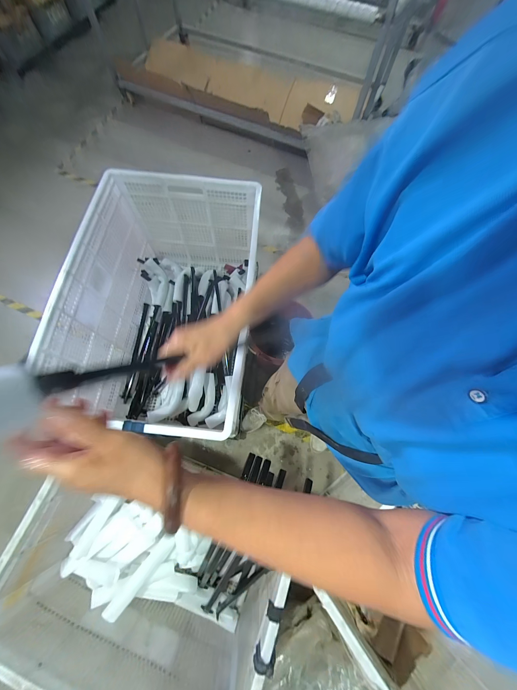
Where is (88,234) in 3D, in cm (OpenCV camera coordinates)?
(-69.5, -44.6, 100.7)

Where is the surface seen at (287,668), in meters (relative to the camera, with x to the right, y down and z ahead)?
(0.084, 0.947, 0.703)

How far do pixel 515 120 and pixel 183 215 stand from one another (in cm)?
136.1

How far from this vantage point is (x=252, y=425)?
50.83 inches

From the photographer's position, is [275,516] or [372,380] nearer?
[275,516]

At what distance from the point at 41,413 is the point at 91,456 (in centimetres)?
5.1

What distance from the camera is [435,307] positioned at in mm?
195

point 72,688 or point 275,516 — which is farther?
point 72,688

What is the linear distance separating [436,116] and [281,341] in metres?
1.14

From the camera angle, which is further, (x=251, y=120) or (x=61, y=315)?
(x=251, y=120)

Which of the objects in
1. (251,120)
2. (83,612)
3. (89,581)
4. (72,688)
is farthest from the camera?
(251,120)

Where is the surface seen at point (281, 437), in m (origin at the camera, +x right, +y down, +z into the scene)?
(0.123, 0.504, 1.332)

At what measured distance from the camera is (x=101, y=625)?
0.84 meters

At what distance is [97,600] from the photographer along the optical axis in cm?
88.0

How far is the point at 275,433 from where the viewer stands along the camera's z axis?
4.388 ft

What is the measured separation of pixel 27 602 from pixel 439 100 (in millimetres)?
1539

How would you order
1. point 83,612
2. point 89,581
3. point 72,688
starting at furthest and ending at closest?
point 89,581, point 83,612, point 72,688

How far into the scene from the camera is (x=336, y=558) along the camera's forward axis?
204 millimetres

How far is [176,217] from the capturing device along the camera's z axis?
4.242 feet

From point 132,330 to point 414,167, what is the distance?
142.7 centimetres

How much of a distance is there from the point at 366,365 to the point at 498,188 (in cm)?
16.3

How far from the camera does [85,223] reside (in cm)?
97.5

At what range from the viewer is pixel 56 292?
879 millimetres
